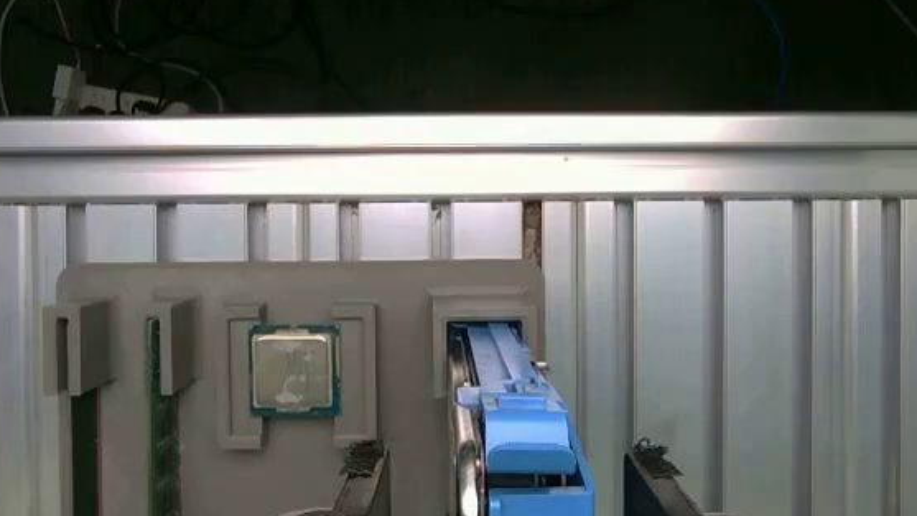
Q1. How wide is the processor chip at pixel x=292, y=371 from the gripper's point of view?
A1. 1.4 in.

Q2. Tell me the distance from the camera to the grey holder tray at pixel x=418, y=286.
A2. 10.8 in.

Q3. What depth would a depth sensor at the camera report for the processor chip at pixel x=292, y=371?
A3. 10.3 in.

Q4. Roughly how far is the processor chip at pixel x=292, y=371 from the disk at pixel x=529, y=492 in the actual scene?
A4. 6.2 in.

